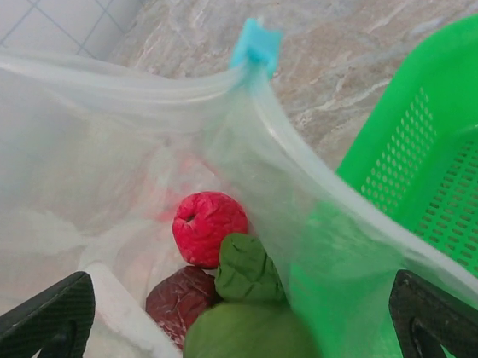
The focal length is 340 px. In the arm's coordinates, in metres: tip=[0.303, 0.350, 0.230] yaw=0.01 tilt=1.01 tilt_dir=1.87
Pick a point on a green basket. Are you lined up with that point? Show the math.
Green basket: at (425, 157)
Going straight down, the gripper lands at: (330, 320)
Offset right in the image: about 0.082 m
Offset up in the image: about 0.129 m
Image right, in the arm's axes = (cos(yaw), sin(yaw)) = (cos(0.01), sin(0.01)) = (1.000, 0.010)
Image up, in the arm's axes = (-sin(yaw), cos(yaw)) = (-0.010, 1.000)
Move = offset right * image right + offset up * image up = 0.082 * (1.000, 0.010) + 0.129 * (-0.010, 1.000) = (0.081, 0.130) m
Target = tip + move = (0.303, 0.350) + (0.081, 0.130) = (0.384, 0.480) m
Distance to move = sqrt(0.081^2 + 0.130^2) = 0.153 m
Lined up (within 0.02 m)? 0.153 >= 0.02, so no
